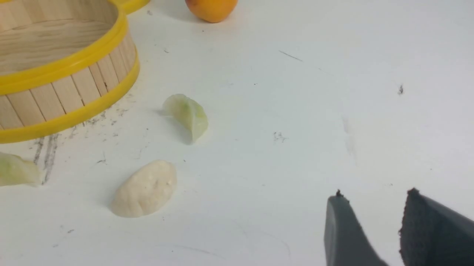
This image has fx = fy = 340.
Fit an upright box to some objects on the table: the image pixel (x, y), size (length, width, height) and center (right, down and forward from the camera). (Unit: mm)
beige potato: [149, 189]; [54, 26, 25]; [-68, 45, 261] mm

